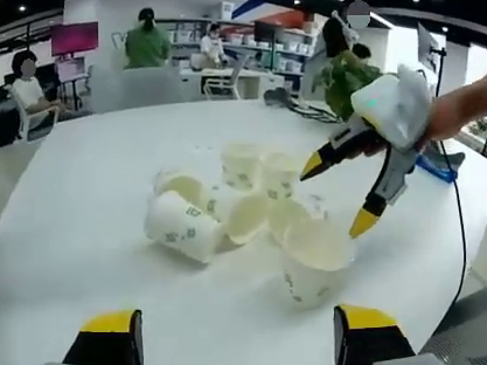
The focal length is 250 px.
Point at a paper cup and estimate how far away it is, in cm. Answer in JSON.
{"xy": [178, 225], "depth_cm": 28.0}
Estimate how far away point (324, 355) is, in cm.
20.1
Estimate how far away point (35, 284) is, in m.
0.231
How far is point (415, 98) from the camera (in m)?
0.170
